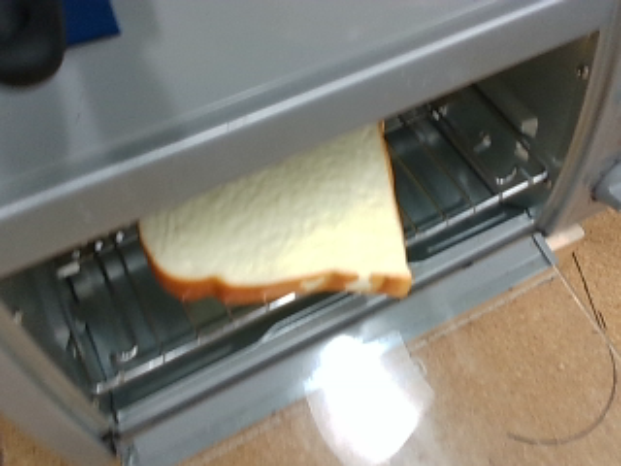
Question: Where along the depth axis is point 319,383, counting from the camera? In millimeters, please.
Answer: Roughly 342 mm.

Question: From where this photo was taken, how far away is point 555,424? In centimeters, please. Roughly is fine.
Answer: Roughly 40 cm.

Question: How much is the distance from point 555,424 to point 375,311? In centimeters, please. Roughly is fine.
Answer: Roughly 15 cm.

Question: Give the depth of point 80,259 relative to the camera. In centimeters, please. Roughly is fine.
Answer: Roughly 35 cm.

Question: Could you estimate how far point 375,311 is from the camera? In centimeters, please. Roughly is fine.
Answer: Roughly 36 cm.

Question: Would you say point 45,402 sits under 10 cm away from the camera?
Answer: Nope.

